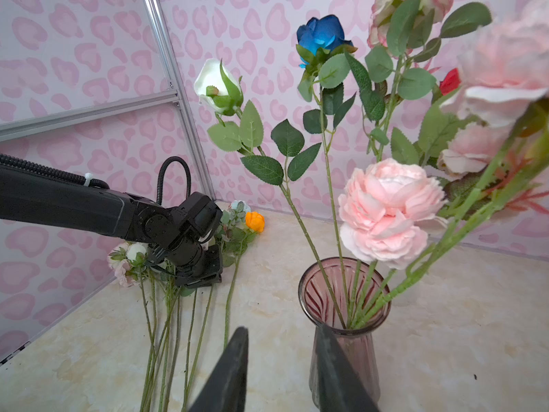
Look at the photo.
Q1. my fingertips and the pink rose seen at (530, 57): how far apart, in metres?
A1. My estimate: 0.144m.

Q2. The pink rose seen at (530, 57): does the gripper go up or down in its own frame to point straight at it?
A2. It's up.

